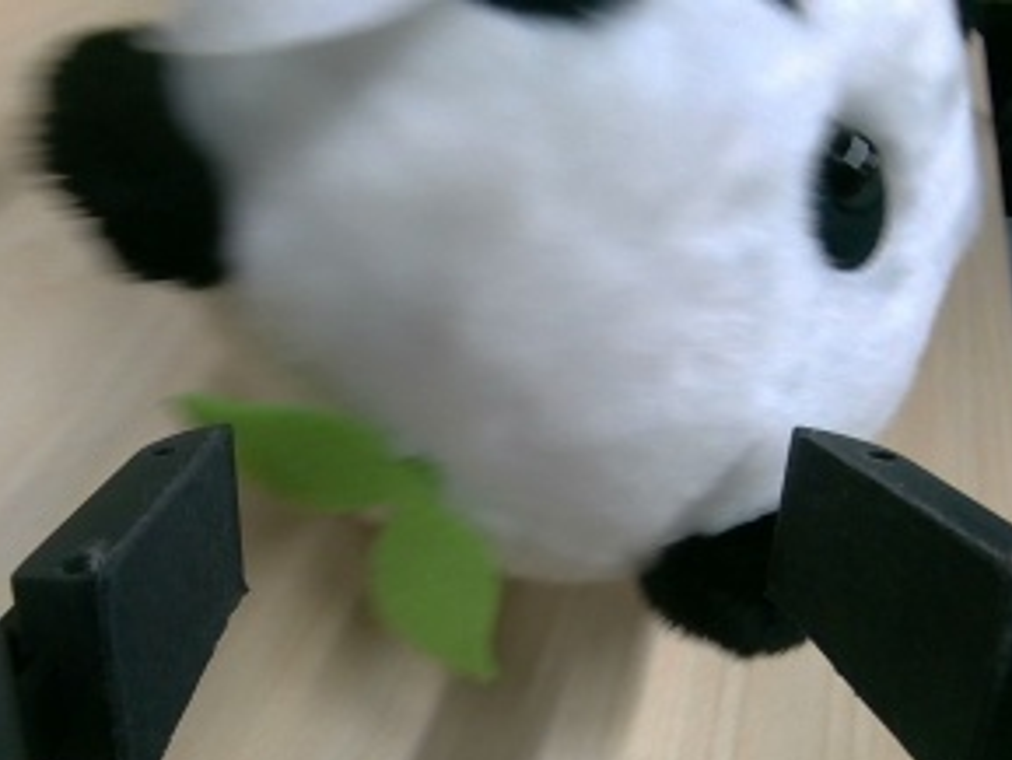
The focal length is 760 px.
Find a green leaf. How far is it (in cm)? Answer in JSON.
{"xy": [439, 579], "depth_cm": 10.0}
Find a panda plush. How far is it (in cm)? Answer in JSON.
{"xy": [583, 222], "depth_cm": 8.8}
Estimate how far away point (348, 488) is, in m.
0.10
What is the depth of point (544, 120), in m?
0.09
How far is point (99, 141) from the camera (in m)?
0.09
